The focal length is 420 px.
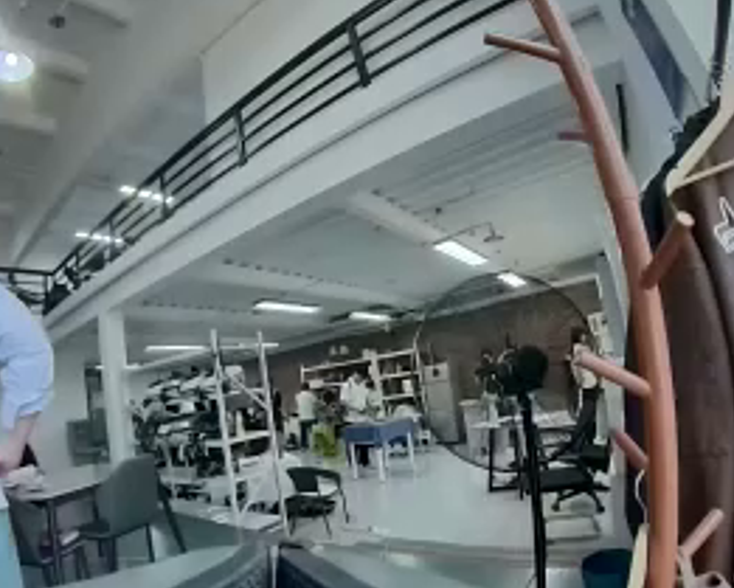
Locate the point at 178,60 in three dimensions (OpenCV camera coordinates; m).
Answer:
(-1.968, -2.648, 4.128)

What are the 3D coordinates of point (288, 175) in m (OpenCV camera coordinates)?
(-0.541, -0.849, 2.957)

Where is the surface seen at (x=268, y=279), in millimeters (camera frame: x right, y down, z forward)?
(-1182, -179, 5048)

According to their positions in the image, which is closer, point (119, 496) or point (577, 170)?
point (119, 496)

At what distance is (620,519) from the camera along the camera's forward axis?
5.515 ft

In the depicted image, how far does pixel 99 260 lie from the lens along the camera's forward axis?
5189 mm

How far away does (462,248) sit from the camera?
14.656 ft

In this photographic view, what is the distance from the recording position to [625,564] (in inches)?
52.98

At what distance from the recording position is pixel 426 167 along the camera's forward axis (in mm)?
3331

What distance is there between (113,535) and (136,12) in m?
5.853

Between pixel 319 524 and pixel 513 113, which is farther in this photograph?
pixel 319 524

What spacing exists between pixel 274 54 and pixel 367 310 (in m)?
3.770

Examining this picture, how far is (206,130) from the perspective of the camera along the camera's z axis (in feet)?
12.398

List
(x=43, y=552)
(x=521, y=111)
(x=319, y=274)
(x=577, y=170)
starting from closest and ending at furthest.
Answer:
(x=43, y=552) < (x=521, y=111) < (x=577, y=170) < (x=319, y=274)

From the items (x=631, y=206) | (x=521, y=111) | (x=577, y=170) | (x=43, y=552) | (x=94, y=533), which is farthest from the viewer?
(x=577, y=170)

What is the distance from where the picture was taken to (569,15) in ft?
6.326

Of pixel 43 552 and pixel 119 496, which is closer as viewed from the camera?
pixel 43 552

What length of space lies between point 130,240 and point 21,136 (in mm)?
3370

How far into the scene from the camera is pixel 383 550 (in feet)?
9.044

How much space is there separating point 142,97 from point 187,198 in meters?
1.617

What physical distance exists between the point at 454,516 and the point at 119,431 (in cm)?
378.7

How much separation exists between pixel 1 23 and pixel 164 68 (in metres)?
2.365

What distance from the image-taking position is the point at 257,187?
3.095 metres
